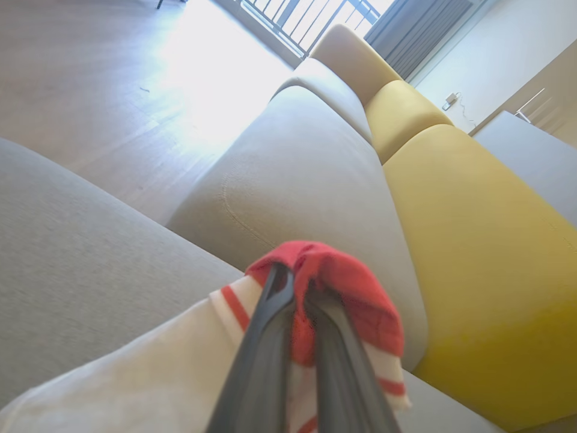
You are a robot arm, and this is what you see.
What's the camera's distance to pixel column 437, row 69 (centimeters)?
About 251.1 centimeters from the camera.
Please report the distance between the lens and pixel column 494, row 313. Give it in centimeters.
Around 58.1 centimeters.
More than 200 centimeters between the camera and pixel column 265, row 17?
yes
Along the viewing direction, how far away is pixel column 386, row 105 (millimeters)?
I'd estimate 1932 millimeters.
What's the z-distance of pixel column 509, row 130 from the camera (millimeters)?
Approximately 1340 millimeters.
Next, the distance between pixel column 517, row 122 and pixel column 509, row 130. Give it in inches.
approx 1.9 inches
